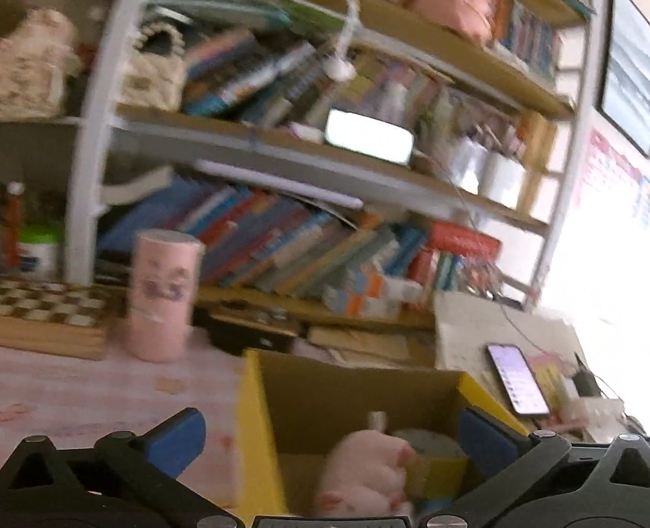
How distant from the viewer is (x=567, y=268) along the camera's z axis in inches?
51.39

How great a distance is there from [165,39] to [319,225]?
44.7 cm

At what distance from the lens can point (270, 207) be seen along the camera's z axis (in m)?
0.715

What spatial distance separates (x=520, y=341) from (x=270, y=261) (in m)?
0.496

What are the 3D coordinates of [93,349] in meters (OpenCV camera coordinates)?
(-0.301, 0.101, 0.438)

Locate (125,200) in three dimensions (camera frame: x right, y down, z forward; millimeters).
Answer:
(-325, -113, 583)

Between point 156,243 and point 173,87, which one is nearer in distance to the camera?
point 156,243

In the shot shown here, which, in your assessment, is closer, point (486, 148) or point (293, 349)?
point (293, 349)

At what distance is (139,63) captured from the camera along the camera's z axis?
508 millimetres

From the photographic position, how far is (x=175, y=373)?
0.476 meters

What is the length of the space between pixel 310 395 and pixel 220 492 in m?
0.127

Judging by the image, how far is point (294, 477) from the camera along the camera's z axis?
34.3cm

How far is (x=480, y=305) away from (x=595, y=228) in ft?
3.272

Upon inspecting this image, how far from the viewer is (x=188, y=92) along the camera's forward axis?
1.948 feet

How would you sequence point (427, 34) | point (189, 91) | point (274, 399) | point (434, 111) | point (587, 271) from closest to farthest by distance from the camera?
point (274, 399) → point (189, 91) → point (427, 34) → point (434, 111) → point (587, 271)

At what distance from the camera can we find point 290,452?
0.375m

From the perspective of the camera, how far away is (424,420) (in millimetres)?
403

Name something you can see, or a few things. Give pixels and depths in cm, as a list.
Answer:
- plush [368,473]: 28.8 cm
- chessboard [21,305]: 42.8 cm
